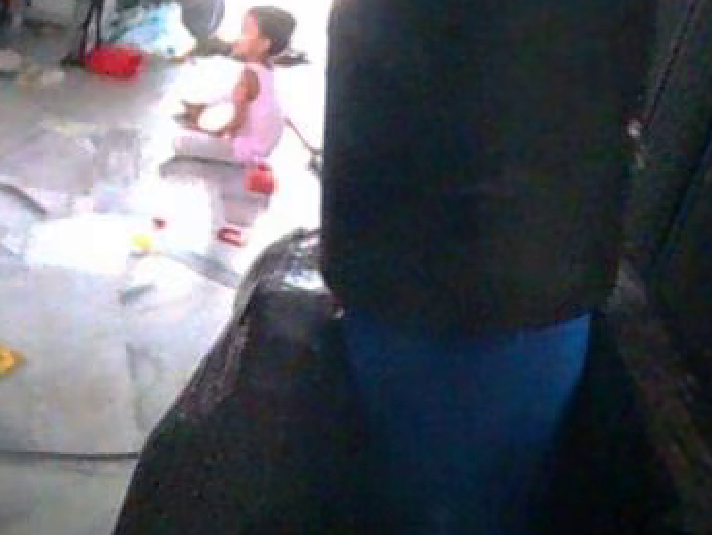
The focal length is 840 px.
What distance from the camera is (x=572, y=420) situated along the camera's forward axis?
0.233 ft

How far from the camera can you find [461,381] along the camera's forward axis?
6.5cm

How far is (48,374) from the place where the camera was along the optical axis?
4.138 feet

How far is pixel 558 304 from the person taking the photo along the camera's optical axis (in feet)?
0.21

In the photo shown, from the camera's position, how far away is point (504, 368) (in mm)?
65

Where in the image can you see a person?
(242, 98)

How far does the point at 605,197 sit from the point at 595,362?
0.053ft

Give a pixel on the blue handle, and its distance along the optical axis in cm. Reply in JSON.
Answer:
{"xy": [463, 490], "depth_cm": 7.0}

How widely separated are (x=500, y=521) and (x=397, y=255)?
0.03 metres

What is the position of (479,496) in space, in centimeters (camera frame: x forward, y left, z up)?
(7.1, -1.0, -1.9)

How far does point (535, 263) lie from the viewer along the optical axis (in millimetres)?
61

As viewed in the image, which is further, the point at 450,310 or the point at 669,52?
the point at 669,52

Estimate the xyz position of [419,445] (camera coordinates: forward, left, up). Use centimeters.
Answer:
(6.9, -0.5, -1.4)

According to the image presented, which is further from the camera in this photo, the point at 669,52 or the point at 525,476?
the point at 669,52

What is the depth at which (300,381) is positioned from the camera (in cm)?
6.6

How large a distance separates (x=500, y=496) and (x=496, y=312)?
18mm

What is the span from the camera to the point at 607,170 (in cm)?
6.1

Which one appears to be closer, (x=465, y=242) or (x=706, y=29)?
(x=465, y=242)
